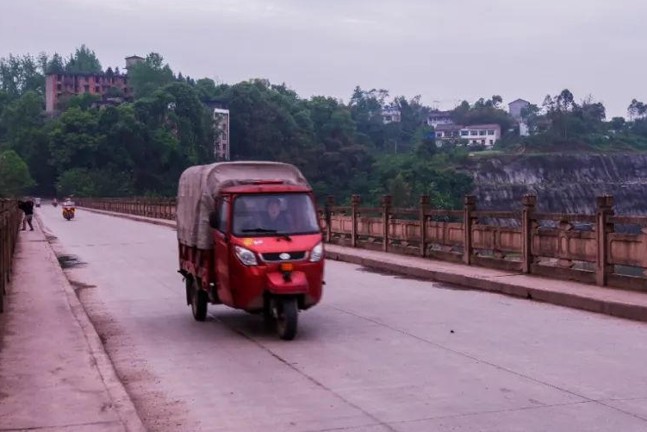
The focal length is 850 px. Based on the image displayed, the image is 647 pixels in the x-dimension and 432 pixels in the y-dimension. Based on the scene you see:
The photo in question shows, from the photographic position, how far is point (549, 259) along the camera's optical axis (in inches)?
684

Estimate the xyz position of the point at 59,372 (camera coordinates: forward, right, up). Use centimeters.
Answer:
(896, -280, -166)

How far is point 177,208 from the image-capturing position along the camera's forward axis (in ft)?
48.0

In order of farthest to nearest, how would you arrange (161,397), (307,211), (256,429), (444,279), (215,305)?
(444,279)
(215,305)
(307,211)
(161,397)
(256,429)

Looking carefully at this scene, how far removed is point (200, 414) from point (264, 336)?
4.11 meters

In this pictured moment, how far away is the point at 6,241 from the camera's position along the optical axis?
53.7 ft

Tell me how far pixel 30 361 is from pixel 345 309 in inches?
229

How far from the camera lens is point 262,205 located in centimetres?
1163

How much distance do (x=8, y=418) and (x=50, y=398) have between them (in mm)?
723

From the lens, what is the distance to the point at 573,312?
13327mm

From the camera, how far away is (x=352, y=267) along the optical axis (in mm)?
22541

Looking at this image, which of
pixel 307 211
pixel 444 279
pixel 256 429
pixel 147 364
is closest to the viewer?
pixel 256 429

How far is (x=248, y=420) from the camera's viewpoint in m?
7.16

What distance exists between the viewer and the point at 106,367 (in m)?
9.16

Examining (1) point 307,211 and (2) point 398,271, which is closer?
(1) point 307,211

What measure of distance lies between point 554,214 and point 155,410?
36.7 ft

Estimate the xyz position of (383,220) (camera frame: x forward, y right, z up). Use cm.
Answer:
(2565, 183, -13)

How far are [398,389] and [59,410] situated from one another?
3.12m

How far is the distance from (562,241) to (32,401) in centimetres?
1147

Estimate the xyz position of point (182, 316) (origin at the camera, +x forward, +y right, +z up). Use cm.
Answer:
(1358, -227, -162)

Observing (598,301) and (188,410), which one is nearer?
(188,410)

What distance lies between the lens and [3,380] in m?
8.49
